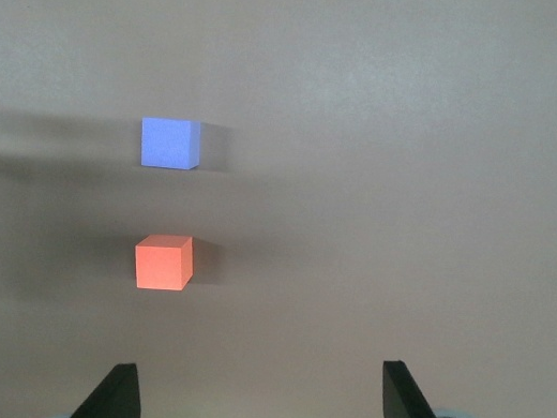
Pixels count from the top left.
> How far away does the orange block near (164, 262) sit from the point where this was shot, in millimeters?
It's about 550 millimeters away.
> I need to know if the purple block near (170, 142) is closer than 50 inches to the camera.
Yes.
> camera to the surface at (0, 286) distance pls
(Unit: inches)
The surface at (0, 286) sits about 25.1 inches away.
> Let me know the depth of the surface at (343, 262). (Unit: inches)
23.6 inches from the camera.
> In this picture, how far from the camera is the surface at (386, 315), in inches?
About 24.2 inches from the camera.
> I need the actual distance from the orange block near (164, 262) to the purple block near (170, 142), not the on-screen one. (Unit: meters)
Somewhere around 0.157 meters.
